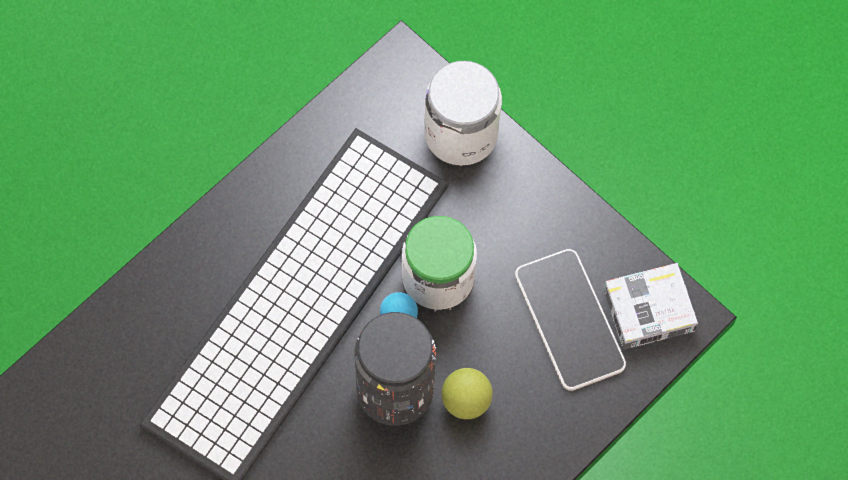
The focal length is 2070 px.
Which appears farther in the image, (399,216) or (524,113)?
(524,113)

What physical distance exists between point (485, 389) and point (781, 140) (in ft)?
3.91

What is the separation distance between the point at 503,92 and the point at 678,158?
30.0cm

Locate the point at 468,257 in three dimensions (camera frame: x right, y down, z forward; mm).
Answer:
(49, 19, 2281)

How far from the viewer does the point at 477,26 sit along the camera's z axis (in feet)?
11.09

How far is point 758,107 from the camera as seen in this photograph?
333.1cm

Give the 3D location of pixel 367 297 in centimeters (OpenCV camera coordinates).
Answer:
(-6.4, 6.5, 235.6)

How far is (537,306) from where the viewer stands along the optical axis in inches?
92.88

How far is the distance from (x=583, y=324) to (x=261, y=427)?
382mm

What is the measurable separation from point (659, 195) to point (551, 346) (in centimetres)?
97.6

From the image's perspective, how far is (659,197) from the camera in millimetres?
3269

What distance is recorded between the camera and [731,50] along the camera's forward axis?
336.9 cm

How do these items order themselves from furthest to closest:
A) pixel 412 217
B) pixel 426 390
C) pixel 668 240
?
pixel 668 240
pixel 412 217
pixel 426 390

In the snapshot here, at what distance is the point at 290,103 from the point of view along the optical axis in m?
3.32

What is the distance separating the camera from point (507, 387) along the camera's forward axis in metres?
2.33

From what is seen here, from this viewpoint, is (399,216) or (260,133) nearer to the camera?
(399,216)

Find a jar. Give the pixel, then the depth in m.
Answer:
(439, 263), 2.278 m

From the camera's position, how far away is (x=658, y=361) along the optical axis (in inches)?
92.30
